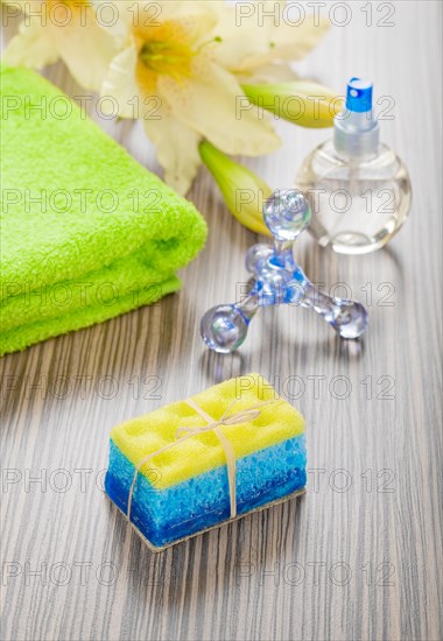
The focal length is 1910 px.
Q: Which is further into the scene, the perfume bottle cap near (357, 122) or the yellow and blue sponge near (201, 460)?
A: Looks like the perfume bottle cap.
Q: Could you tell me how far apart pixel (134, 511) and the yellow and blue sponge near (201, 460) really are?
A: They're about 5.7 cm apart.
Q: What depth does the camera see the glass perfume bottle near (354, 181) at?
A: 128.7 cm or so.
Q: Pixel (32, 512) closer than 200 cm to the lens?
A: Yes.
